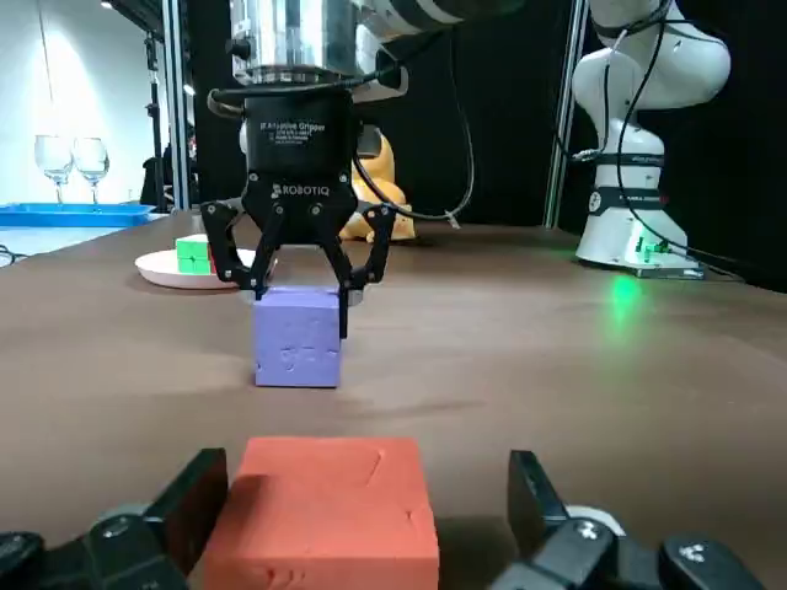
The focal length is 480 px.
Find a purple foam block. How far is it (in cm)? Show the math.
Pixel: (296, 338)
Endpoints: (298, 386), (300, 286)
Apparent span = √((300 − 298)² + (386 − 286)²) = 100 px
Physical span ≈ 7.2 cm
Distance from the camera = focal length × physical span ÷ apparent span = 480 × 7.2 ÷ 100 = 34.6 cm
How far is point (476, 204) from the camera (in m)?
1.533
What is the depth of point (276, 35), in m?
0.282
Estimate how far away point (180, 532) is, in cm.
11.2
